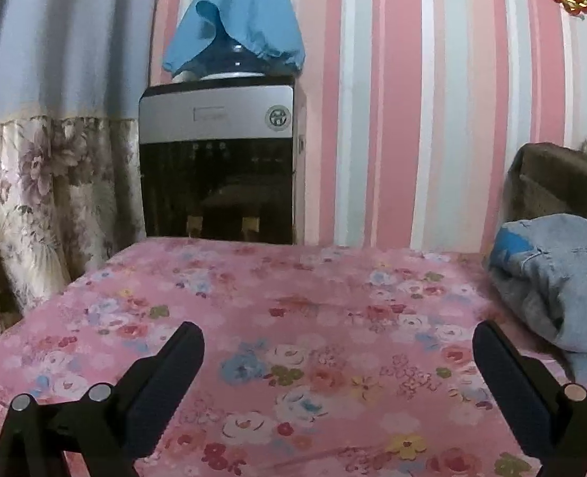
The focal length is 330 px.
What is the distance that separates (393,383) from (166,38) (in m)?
1.10

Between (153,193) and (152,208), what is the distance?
3.8 cm

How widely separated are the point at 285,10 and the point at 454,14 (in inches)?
20.62

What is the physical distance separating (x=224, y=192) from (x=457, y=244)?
0.73 meters

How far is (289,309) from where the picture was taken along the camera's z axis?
34.7 cm

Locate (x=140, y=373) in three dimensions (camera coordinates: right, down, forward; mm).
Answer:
(-40, 34, 72)

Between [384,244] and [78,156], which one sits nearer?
[78,156]

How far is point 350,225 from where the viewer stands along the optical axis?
98.2 centimetres

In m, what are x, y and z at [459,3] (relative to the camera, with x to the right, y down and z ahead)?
(0.473, -0.712, 0.703)

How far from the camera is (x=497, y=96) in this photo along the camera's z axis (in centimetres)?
77.8

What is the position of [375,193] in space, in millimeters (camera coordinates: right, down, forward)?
(241, -133, 938)

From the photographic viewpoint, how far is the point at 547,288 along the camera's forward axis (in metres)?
0.23

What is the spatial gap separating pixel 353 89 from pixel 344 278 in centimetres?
65.0

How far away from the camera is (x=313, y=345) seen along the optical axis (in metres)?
0.28

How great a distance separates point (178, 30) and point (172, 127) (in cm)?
28.3

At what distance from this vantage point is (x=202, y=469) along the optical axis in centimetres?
15.7

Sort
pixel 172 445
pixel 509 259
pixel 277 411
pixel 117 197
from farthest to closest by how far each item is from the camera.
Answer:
pixel 117 197
pixel 509 259
pixel 277 411
pixel 172 445

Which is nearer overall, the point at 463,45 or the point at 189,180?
the point at 189,180

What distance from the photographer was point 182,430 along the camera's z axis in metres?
0.19

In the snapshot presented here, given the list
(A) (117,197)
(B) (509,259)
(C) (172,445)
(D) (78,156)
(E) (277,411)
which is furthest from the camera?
(A) (117,197)

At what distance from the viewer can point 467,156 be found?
33.66 inches

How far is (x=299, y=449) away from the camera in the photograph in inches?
6.90

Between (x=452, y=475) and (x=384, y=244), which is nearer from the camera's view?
(x=452, y=475)
